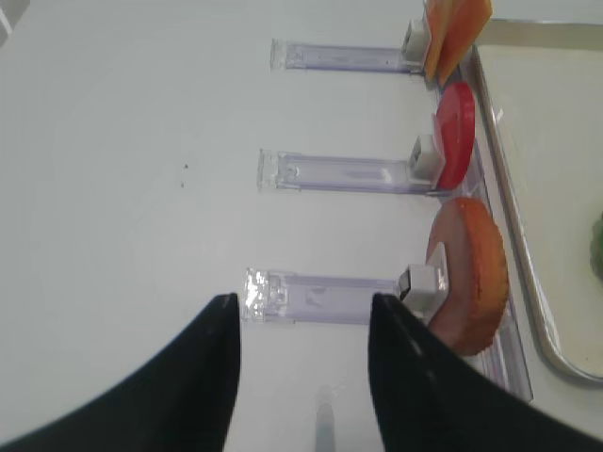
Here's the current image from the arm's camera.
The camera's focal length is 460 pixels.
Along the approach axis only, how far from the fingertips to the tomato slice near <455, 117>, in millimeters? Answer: 232 millimeters.
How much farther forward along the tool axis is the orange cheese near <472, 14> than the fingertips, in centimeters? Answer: 30.7 centimeters.
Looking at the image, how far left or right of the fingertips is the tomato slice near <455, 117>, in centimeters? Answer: 11.2 centimeters right.
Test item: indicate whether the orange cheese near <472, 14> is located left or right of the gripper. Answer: Right.
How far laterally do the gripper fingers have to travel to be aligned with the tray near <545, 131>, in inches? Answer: 8.8 inches right.
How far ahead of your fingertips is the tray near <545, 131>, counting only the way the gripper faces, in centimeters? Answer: 31.5 centimeters.
